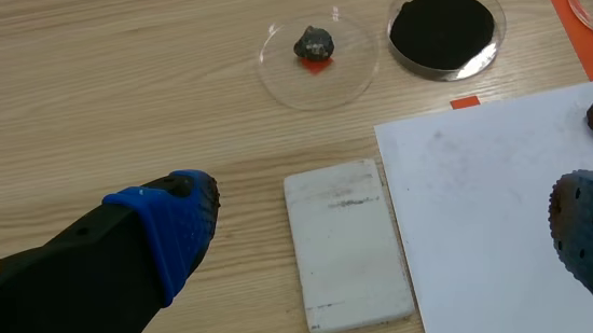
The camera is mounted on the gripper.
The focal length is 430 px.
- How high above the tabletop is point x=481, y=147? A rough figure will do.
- 0 cm.
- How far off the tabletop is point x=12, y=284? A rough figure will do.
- 21 cm.
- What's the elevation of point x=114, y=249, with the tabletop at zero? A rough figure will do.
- 19 cm.
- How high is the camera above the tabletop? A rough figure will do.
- 26 cm.
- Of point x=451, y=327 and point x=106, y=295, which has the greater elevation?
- Point x=106, y=295.
